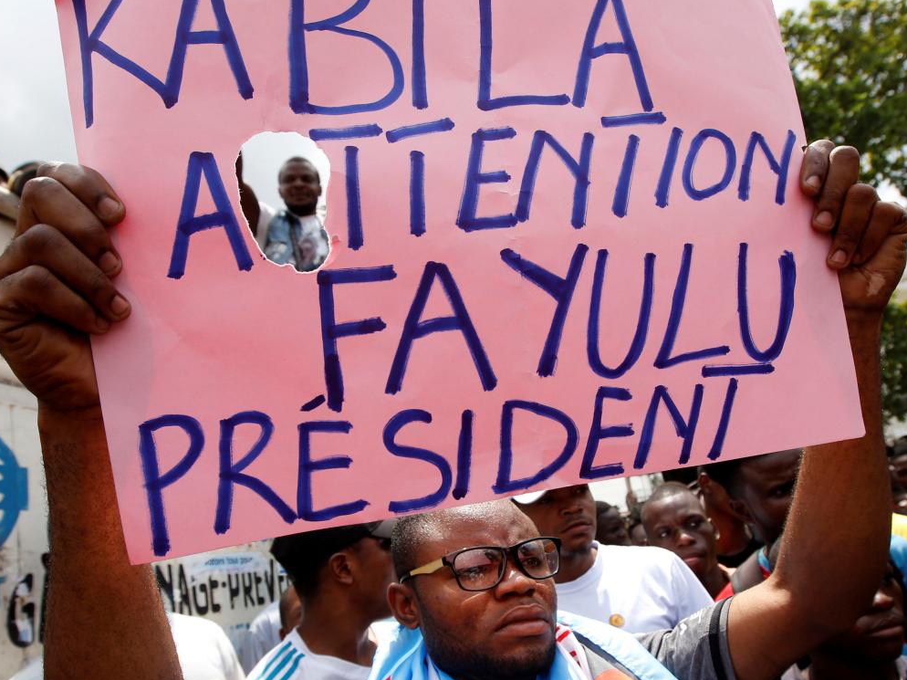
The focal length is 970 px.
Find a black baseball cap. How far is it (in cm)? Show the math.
Pixel: (323, 544)
Opposite edges: (274, 558), (394, 524)
Apparent span = sqrt((394 - 274)^2 + (558 - 524)^2) = 125 px
Real span: about 22.4 cm
Depth = focal length * real span / apparent span = 970 * 22.4 / 125 = 173.8 cm
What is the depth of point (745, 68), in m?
0.885
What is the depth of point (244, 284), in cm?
75.3
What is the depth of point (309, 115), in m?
0.770
